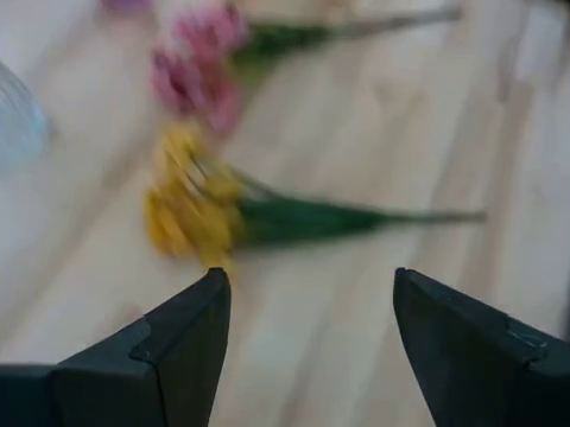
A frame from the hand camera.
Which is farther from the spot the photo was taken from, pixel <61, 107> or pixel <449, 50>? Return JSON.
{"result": "pixel <449, 50>"}

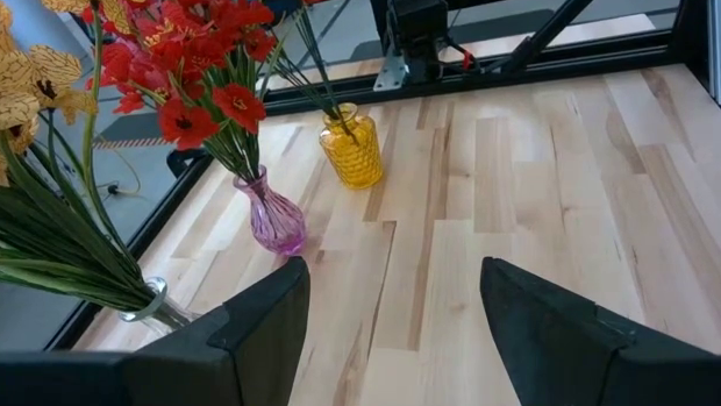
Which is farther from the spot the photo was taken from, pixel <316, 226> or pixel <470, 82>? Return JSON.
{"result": "pixel <470, 82>"}

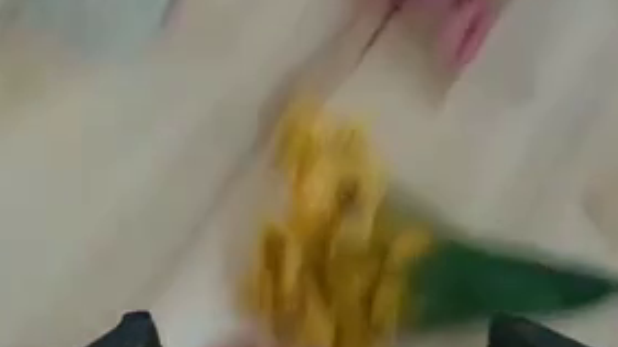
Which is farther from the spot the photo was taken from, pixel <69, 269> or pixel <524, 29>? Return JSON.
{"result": "pixel <524, 29>"}

